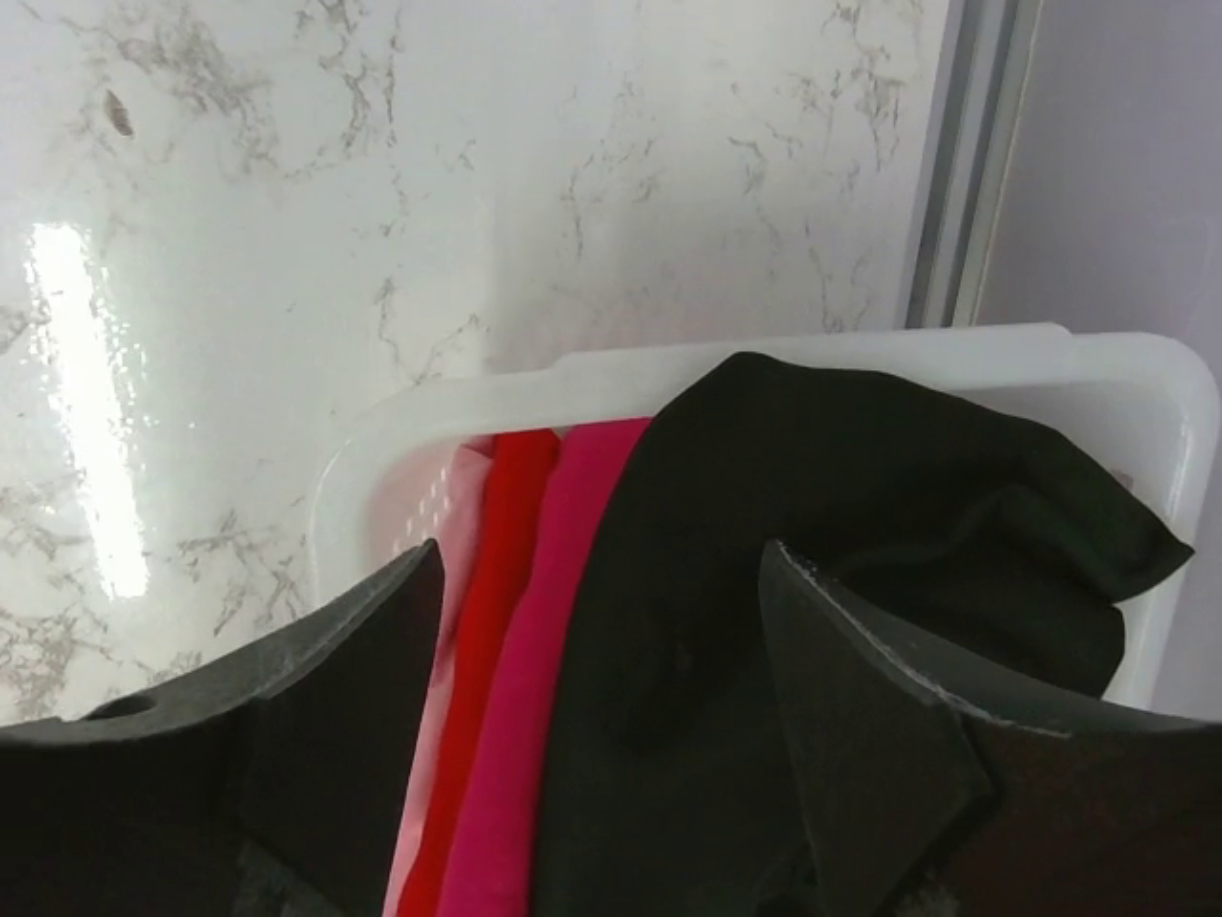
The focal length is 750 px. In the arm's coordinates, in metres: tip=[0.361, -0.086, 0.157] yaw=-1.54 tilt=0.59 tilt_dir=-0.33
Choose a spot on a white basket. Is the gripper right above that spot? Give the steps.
White basket: pixel (573, 383)
Spot straight below the gripper: (524, 422)
Offset right in the picture ≈ 0.004 m
Offset up in the picture ≈ 0.028 m
Picture right, in the arm's axes = (cos(yaw), sin(yaw)) = (cos(-1.54), sin(-1.54)) = (0.031, -1.000)
Picture up, in the arm's axes = (-sin(yaw), cos(yaw)) = (1.000, 0.031)
Move = offset right × picture right + offset up × picture up = 0.004 × (0.031, -1.000) + 0.028 × (1.000, 0.031) = (0.028, -0.003) m
Goal = tip + move = (0.361, -0.086) + (0.028, -0.003) = (0.389, -0.089) m
Length of the move = √(0.028² + (-0.003)²) = 0.028 m
Lined up (within 0.02 m)? 0.028 ≥ 0.02, so no
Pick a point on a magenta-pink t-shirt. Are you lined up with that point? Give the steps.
Magenta-pink t-shirt: pixel (554, 650)
Spot straight below the gripper: (524, 422)
Offset right in the picture ≈ -0.003 m
Offset up in the picture ≈ -0.042 m
Picture right, in the arm's axes = (cos(yaw), sin(yaw)) = (cos(-1.54), sin(-1.54)) = (0.031, -1.000)
Picture up, in the arm's axes = (-sin(yaw), cos(yaw)) = (1.000, 0.031)
Move = offset right × picture right + offset up × picture up = -0.003 × (0.031, -1.000) + (-0.042) × (1.000, 0.031) = (-0.042, 0.002) m
Goal = tip + move = (0.361, -0.086) + (-0.042, 0.002) = (0.319, -0.084) m
Length of the move = √((-0.042)² + 0.002²) = 0.042 m
Lined up (within 0.02 m)? 0.042 ≥ 0.02, so no
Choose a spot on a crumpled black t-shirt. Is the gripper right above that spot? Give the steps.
Crumpled black t-shirt: pixel (860, 516)
Spot straight below the gripper: (524, 422)
Offset right in the picture ≈ 0.082 m
Offset up in the picture ≈ -0.013 m
Picture right, in the arm's axes = (cos(yaw), sin(yaw)) = (cos(-1.54), sin(-1.54)) = (0.031, -1.000)
Picture up, in the arm's axes = (-sin(yaw), cos(yaw)) = (1.000, 0.031)
Move = offset right × picture right + offset up × picture up = 0.082 × (0.031, -1.000) + (-0.013) × (1.000, 0.031) = (-0.010, -0.082) m
Goal = tip + move = (0.361, -0.086) + (-0.010, -0.082) = (0.351, -0.168) m
Length of the move = √((-0.010)² + (-0.082)²) = 0.083 m
Lined up (within 0.02 m)? 0.083 ≥ 0.02, so no
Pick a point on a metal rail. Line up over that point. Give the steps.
Metal rail: pixel (965, 153)
Spot straight below the gripper: (524, 422)
Offset right in the picture ≈ 0.189 m
Offset up in the picture ≈ 0.090 m
Picture right, in the arm's axes = (cos(yaw), sin(yaw)) = (cos(-1.54), sin(-1.54)) = (0.031, -1.000)
Picture up, in the arm's axes = (-sin(yaw), cos(yaw)) = (1.000, 0.031)
Move = offset right × picture right + offset up × picture up = 0.189 × (0.031, -1.000) + 0.090 × (1.000, 0.031) = (0.096, -0.186) m
Goal = tip + move = (0.361, -0.086) + (0.096, -0.186) = (0.457, -0.272) m
Length of the move = √(0.096² + (-0.186)²) = 0.209 m
Lined up to begin with (within 0.02 m)? 0.209 ≥ 0.02, so no
